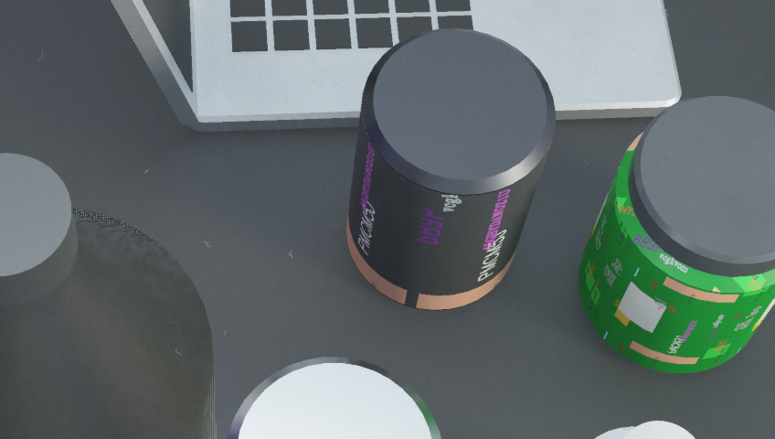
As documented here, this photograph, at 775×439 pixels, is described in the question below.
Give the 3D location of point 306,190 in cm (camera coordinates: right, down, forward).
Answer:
(-3.6, -1.3, 70.7)

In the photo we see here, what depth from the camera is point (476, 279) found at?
2.171 ft

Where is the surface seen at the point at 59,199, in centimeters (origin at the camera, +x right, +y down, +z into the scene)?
(-7.1, -0.4, 34.6)

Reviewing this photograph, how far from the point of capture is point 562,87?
72.9 centimetres

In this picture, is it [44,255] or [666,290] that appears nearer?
[44,255]

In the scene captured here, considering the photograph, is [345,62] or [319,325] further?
[345,62]

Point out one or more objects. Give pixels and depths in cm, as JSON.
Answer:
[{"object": "jar", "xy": [686, 237], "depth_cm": 59.1}]

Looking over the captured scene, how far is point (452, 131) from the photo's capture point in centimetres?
59.8

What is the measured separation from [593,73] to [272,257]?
171 millimetres

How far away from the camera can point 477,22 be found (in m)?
0.742

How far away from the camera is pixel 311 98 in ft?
2.348

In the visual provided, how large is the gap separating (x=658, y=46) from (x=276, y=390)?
0.292 meters

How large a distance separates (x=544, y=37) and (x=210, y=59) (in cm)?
15.4

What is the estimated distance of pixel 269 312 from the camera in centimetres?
67.8

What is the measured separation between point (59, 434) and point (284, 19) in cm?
38.4

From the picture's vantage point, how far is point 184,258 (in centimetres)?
68.7

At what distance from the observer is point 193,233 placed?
2.273 feet

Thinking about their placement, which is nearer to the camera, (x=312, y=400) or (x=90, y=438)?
(x=90, y=438)
